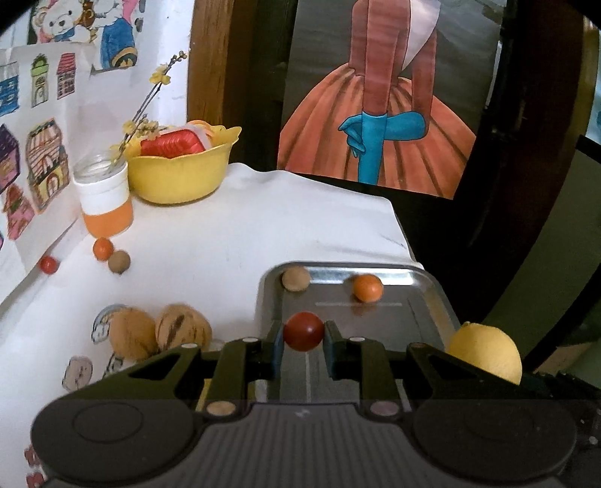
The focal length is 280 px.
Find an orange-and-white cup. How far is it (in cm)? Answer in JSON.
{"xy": [101, 182], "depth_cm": 27.3}
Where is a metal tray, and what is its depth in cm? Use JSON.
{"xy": [414, 311], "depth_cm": 29.1}
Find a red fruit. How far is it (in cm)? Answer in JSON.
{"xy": [303, 329], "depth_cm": 14.3}
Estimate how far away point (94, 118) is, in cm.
28.8
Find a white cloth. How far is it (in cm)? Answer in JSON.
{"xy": [205, 255], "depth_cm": 33.3}
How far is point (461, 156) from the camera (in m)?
0.74
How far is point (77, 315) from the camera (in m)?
0.22
